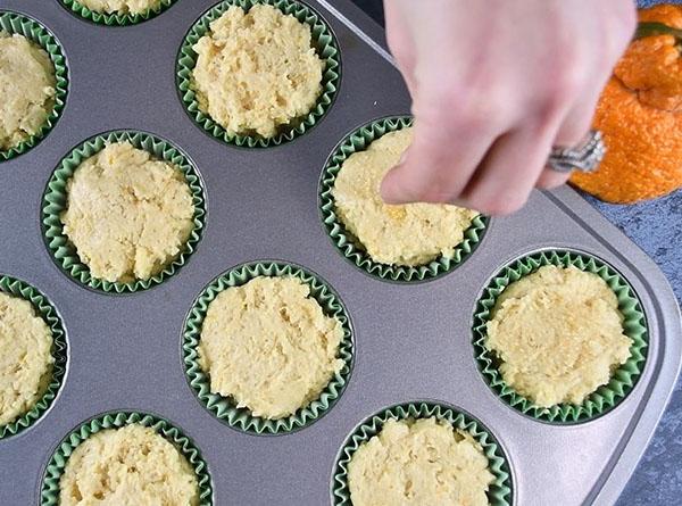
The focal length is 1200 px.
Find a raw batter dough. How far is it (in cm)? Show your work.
Pixel: (393, 221)
Endpoints: (344, 162), (448, 257)
Span in the image = sqrt((448 - 344)^2 + (257 - 162)^2) = 141 px
Physical span: about 5.8 cm
Depth = focal length * physical span / span in the image = 1200 * 5.8 / 141 = 49.4 cm
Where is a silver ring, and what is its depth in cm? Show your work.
Pixel: (579, 155)
Endpoints: (548, 165), (605, 146)
Span in the image = sqrt((605 - 548)^2 + (165 - 146)^2) = 60 px
Physical span: about 1.9 cm
Depth = focal length * physical span / span in the image = 1200 * 1.9 / 60 = 38.0 cm
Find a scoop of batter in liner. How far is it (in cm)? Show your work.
Pixel: (127, 213)
Endpoints: (119, 142), (134, 280)
Span in the image = sqrt((134 - 119)^2 + (280 - 142)^2) = 139 px
Physical span: about 5.8 cm
Depth = focal length * physical span / span in the image = 1200 * 5.8 / 139 = 50.1 cm
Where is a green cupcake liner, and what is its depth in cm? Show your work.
Pixel: (630, 329)
Endpoints: (493, 279), (628, 392)
Span in the image = sqrt((628 - 493)^2 + (392 - 279)^2) = 176 px
Physical span: about 7.2 cm
Depth = focal length * physical span / span in the image = 1200 * 7.2 / 176 = 49.1 cm
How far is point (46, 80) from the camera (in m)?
0.514
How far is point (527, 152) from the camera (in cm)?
33.0
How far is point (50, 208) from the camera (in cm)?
50.6
